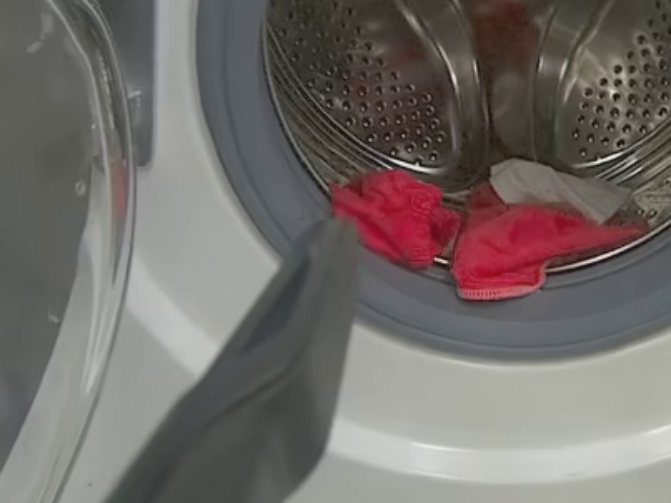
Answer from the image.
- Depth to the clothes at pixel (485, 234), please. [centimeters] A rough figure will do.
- The z-distance from the camera to the clothes at pixel (485, 234) is 51 centimeters.
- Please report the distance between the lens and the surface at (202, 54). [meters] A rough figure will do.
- The range from the camera to the surface at (202, 54) is 0.39 meters.
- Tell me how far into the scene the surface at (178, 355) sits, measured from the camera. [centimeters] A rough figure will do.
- Measured from the camera, the surface at (178, 355) is 47 centimeters away.
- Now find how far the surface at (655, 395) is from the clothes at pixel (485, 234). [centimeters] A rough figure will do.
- From the clothes at pixel (485, 234) to the surface at (655, 395) it is 14 centimeters.
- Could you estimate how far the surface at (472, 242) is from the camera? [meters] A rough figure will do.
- Measured from the camera, the surface at (472, 242) is 0.50 meters away.
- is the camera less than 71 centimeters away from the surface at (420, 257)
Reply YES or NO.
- YES
